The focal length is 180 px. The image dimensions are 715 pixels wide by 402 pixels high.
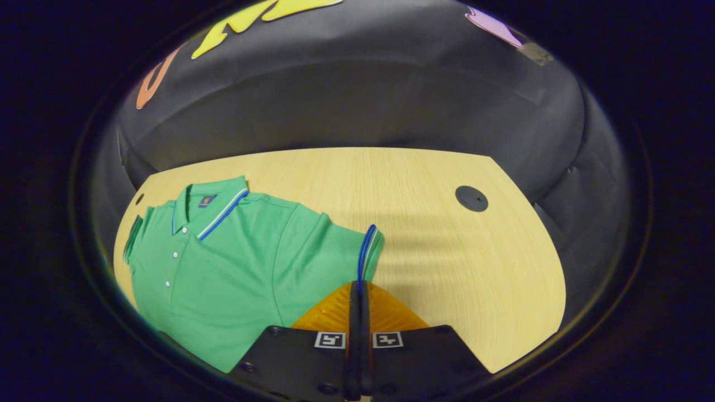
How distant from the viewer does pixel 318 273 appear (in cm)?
15.1

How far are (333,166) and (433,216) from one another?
0.569ft

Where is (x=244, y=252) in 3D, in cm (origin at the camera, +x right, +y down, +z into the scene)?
(-12.1, 5.7, 15.8)

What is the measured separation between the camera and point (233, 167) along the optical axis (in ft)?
0.95

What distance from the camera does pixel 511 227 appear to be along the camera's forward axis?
179 millimetres

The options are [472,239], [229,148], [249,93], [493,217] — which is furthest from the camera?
[229,148]

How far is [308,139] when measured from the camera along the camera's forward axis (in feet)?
1.04

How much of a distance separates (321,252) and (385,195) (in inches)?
4.47

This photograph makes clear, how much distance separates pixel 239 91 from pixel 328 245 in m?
0.34

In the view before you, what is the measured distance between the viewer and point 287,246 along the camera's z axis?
0.17 meters

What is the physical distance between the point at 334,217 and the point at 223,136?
0.34 meters

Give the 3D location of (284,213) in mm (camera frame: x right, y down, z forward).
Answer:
(-89, 10, 202)

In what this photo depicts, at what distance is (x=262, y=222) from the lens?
0.625ft

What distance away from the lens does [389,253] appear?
16.6cm

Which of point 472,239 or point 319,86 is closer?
point 472,239

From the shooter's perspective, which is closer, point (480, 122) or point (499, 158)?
point (480, 122)

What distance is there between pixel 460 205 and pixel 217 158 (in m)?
0.52

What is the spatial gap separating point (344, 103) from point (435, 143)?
197 millimetres

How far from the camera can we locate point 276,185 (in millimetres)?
245

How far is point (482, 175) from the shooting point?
0.27 meters

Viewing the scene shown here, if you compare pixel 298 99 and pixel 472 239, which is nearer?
pixel 472 239

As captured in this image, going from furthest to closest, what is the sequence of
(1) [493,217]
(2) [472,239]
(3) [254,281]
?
(1) [493,217]
(2) [472,239]
(3) [254,281]

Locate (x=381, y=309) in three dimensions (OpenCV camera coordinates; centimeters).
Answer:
(1.4, 7.5, 9.6)
